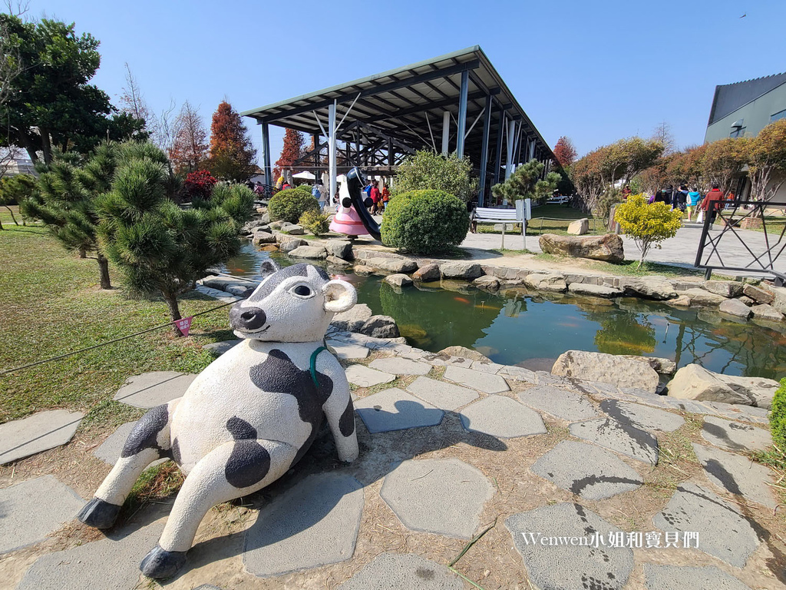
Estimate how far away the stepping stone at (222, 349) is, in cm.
361.8
